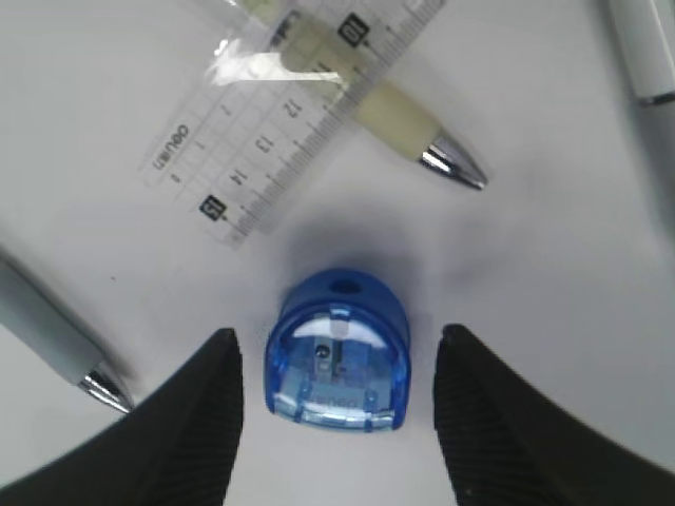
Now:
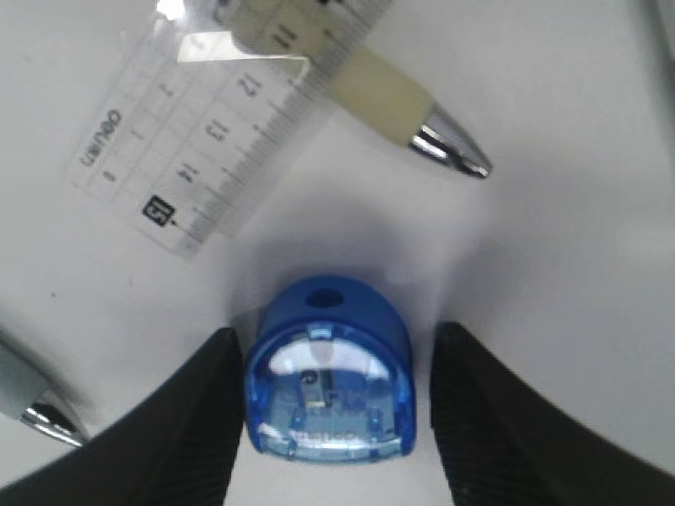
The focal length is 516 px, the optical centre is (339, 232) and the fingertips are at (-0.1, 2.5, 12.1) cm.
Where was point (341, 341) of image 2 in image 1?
[356, 322]
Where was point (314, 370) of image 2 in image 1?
[328, 346]
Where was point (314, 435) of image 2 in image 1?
[322, 401]
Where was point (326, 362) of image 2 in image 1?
[341, 337]
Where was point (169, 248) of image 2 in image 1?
[219, 239]
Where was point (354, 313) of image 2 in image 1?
[369, 301]
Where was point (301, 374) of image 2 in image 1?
[316, 348]
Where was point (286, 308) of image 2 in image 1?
[312, 291]
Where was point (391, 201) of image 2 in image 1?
[403, 207]
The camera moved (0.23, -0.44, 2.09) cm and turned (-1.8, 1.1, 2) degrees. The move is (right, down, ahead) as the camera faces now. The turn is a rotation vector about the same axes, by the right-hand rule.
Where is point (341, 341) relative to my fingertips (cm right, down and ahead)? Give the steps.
Match in image 1: (356, 322)
Lens distortion: small
Without the rotation = (356, 322) rotated by (1.8, -1.1, -2) degrees = (349, 305)
Shift in y = 305 - 341 = -36 px
Pixels from centre = 305 - 232 = 73 px
Depth = (focal length × move down - pixels from centre × move ahead) / shift = (516 × (-0.44) - 73 × 2.09) / (-36) = (-227.04 - 152.57) / (-36) = -379.61 / (-36) = 10.5 cm
Right of the camera = (x - centre x) × depth / focal length = (341 - 339) × 10.5 / 516 = 0.0 cm
Down from the camera = (y - centre y) × depth / focal length = (341 - 232) × 10.5 / 516 = 2.2 cm
Offset = (right, down, depth) - fingertips = (0.0, 2.2, 10.5) - (-0.1, 2.5, 12.1) = (0.1, -0.3, -1.6) cm
Between the fingers? yes
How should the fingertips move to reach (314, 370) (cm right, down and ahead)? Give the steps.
Match in image 1: (328, 346)
Lens distortion: small
Without the rotation = (328, 346) rotated by (1.8, -1.1, -2) degrees = (322, 330)
Shift in y = 330 - 370 = -40 px
Pixels from centre = 330 - 232 = 98 px
Depth = (focal length × move down - pixels from centre × move ahead) / shift = (516 × (-0.44) - 98 × 2.09) / (-40) = (-227.04 - 204.82) / (-40) = -431.86 / (-40) = 10.8 cm
Right of the camera = (x - centre x) × depth / focal length = (314 - 339) × 10.8 / 516 = -0.5 cm
Down from the camera = (y - centre y) × depth / focal length = (370 - 232) × 10.8 / 516 = 2.9 cm
Offset = (right, down, depth) - fingertips = (-0.5, 2.9, 10.8) - (-0.1, 2.5, 12.1) = (-0.4, 0.4, -1.3) cm
Between the fingers? yes
